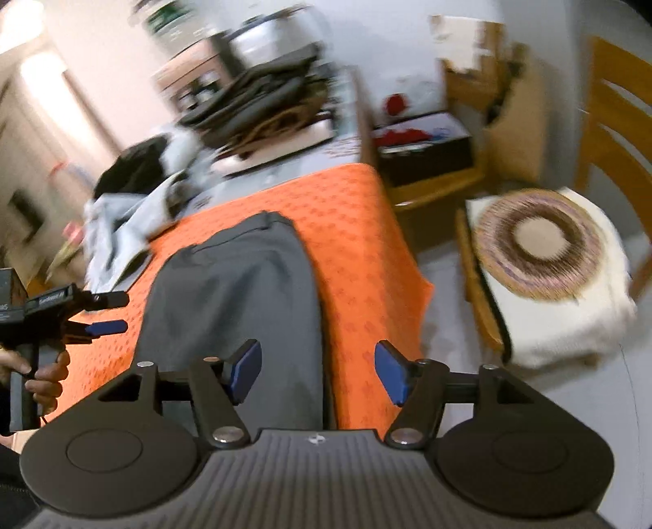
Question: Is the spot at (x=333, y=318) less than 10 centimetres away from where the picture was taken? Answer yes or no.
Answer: No.

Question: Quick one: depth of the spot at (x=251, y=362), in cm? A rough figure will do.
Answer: The spot at (x=251, y=362) sits about 11 centimetres away.

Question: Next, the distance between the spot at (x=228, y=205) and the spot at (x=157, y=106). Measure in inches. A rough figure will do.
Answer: Estimated: 42 inches.

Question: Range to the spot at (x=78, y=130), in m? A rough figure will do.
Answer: Close to 2.10 metres.

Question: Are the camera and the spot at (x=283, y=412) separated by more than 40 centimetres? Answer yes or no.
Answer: No.

